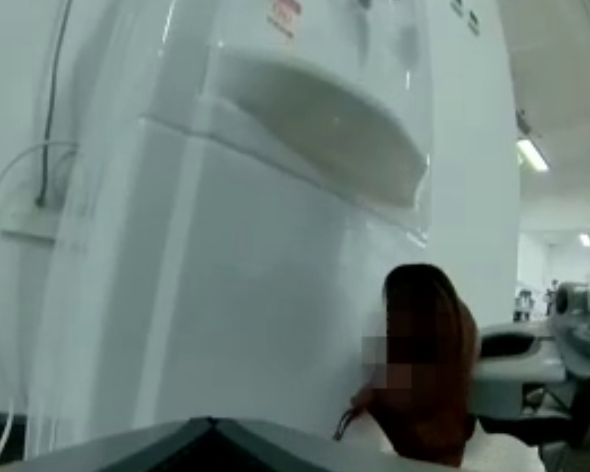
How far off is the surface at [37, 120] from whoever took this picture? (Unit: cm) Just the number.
33.9
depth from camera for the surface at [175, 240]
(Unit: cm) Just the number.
15.5
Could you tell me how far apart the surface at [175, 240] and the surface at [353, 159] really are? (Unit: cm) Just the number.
13.6
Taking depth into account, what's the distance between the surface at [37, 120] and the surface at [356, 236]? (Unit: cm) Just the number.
39.8
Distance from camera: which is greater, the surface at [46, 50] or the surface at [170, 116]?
surface at [46, 50]
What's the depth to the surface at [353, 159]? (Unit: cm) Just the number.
23.5
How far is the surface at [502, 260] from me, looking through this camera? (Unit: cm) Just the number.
121.4
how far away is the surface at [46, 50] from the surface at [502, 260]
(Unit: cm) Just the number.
142.3
